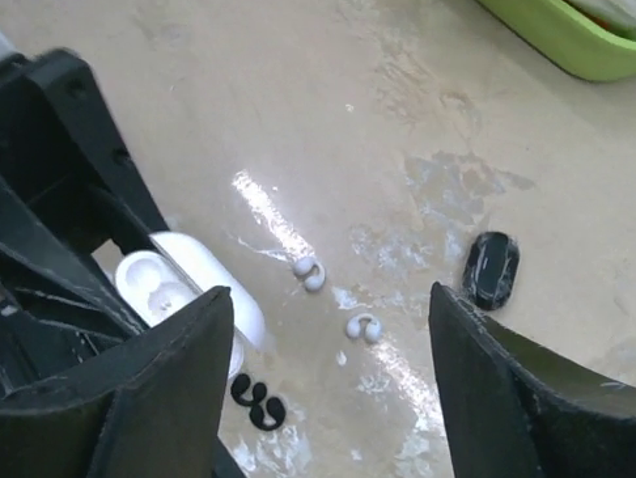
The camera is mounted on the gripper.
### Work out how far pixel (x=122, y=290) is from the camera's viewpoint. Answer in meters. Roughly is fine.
0.21 m

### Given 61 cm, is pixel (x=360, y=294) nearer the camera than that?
yes

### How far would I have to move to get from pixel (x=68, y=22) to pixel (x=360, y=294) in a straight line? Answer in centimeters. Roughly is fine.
40 cm

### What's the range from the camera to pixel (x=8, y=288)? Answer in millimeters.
229 mm

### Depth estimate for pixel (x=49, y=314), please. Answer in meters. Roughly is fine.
0.24 m

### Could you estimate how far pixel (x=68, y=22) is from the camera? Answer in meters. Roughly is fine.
0.52 m

